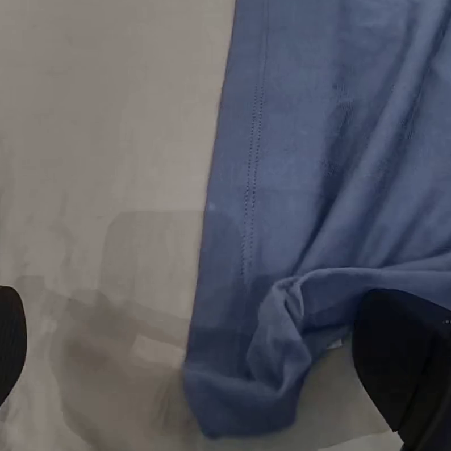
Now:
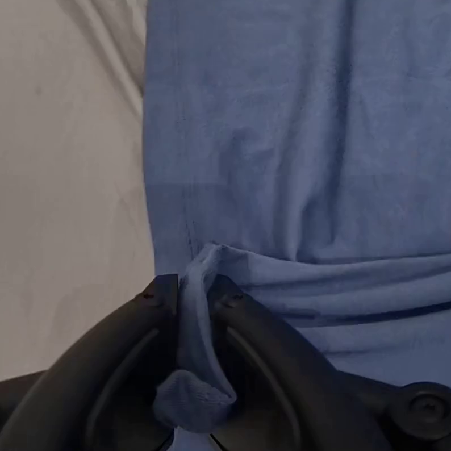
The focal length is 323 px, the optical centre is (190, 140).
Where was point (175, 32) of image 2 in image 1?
out of view
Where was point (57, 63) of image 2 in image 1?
out of view
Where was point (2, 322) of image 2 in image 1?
out of view
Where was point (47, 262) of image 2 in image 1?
out of view
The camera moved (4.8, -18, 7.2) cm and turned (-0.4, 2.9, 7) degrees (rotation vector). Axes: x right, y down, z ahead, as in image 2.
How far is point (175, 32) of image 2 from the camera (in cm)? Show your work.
In image 1: out of view, so can't triangulate
Depth by eye ~ 19.3 cm
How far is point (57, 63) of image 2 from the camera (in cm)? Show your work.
In image 1: out of view, so can't triangulate
Depth by eye ~ 20.1 cm
